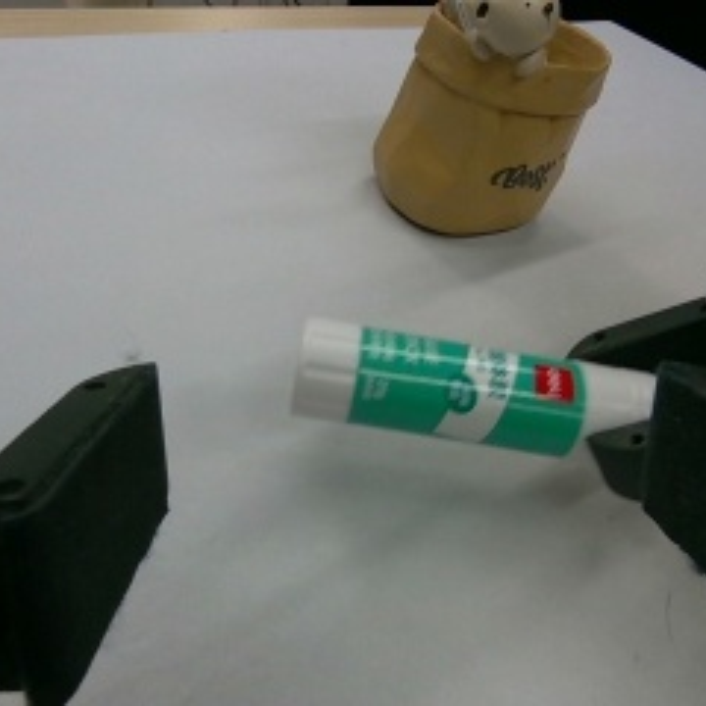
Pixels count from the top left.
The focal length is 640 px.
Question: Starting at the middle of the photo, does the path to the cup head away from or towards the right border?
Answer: Towards

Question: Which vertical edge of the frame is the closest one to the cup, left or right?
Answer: Right

